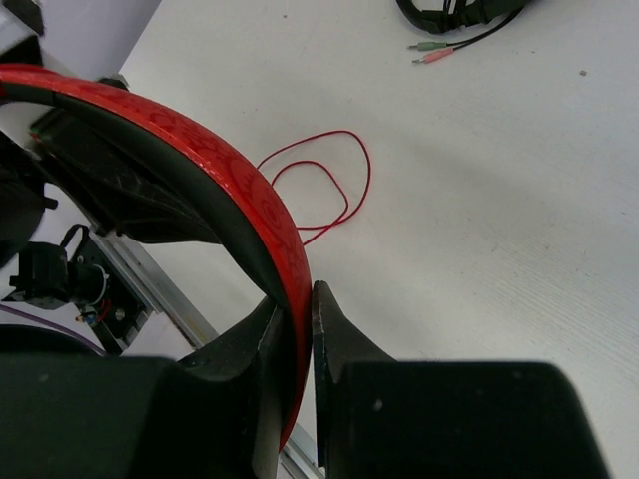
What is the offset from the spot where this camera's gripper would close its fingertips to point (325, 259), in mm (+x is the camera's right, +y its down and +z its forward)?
(14, 1, 327)

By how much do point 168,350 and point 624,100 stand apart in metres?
0.614

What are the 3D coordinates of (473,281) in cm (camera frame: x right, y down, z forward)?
(15.7, 3.7, 39.8)

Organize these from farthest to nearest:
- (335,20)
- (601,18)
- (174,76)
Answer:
(174,76) → (335,20) → (601,18)

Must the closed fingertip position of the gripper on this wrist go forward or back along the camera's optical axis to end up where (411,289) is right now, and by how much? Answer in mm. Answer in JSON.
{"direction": "forward", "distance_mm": 275}

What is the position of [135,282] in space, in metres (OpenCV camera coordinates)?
(-0.288, 0.059, 0.608)

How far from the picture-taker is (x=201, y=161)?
10.2 cm

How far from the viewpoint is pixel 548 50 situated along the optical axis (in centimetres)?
40.7

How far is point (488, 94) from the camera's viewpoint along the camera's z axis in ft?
1.398

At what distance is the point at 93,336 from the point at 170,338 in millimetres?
175

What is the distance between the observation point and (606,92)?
37.6 centimetres

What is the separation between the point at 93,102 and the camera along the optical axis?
3.97 inches

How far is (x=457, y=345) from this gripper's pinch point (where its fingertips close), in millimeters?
296

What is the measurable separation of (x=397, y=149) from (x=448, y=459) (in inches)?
18.09

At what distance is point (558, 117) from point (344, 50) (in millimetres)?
279

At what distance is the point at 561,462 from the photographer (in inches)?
1.15

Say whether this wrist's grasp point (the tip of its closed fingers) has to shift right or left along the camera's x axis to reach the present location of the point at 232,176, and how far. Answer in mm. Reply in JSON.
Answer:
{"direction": "left", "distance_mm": 17}

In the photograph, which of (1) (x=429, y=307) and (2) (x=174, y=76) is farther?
(2) (x=174, y=76)

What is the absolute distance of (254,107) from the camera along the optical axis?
0.576 meters

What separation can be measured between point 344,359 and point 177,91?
69.3 cm

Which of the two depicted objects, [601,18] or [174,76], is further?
[174,76]

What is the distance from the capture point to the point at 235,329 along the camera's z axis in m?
0.098

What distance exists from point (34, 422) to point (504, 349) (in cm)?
40.7

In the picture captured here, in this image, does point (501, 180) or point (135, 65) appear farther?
point (135, 65)

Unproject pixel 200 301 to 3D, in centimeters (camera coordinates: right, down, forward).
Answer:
(-16.9, 8.0, 55.1)

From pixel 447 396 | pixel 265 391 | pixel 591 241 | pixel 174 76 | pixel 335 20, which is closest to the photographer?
pixel 447 396

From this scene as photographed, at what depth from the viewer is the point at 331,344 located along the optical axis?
8.9 centimetres
